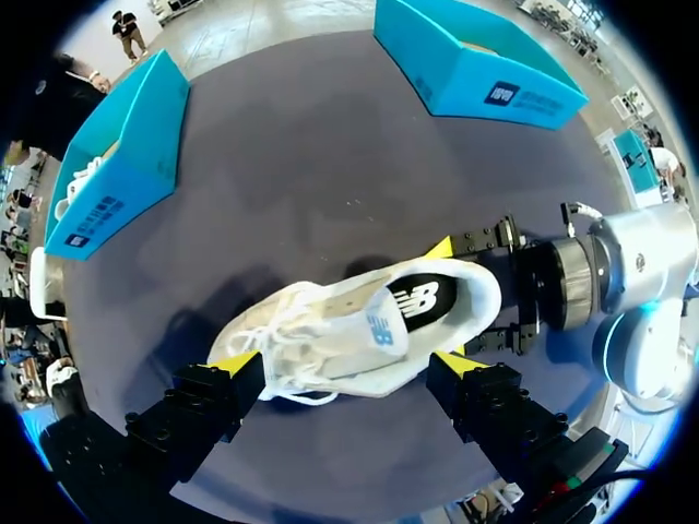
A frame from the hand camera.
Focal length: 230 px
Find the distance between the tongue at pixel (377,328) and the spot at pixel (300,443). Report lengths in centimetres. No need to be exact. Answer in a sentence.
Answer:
I'd say 22 centimetres.
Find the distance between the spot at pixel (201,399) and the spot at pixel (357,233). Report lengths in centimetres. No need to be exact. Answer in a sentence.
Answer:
I'd say 23 centimetres.
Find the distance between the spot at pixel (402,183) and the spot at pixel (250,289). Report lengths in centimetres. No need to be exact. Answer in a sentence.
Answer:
I'd say 22 centimetres.
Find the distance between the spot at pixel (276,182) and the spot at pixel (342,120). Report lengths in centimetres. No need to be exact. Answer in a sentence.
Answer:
I'd say 13 centimetres.
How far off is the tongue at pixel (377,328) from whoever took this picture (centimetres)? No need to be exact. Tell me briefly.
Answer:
Estimated at 16 centimetres.
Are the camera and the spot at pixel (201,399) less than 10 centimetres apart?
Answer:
yes
